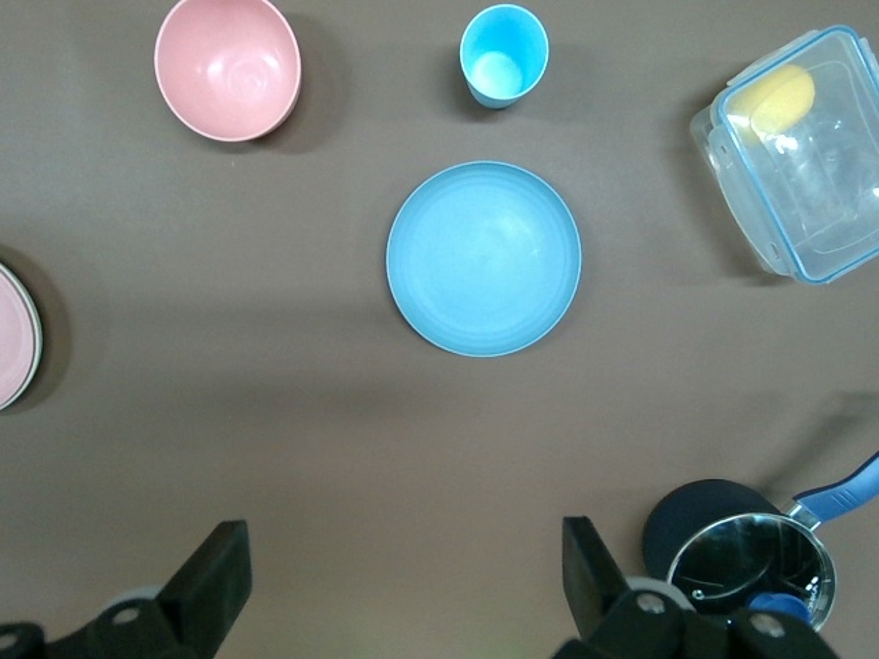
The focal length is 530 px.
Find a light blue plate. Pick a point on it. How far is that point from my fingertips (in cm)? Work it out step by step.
Where the fingertips would meet: pixel (407, 525), depth: about 16.4 cm
Light blue plate: pixel (484, 258), depth: about 55.9 cm
Forward = object depth - fingertip depth = 55.9 - 16.4 = 39.5 cm
Right of the fingertips: about 5.4 cm
Down from the fingertips: about -13.6 cm
Distance = sqrt(forward^2 + right^2 + down^2) = sqrt(39.5^2 + 5.4^2 + (-13.6)^2) = 42.1 cm
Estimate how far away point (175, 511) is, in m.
0.62
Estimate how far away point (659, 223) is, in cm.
55.6
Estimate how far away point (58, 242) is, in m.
0.57
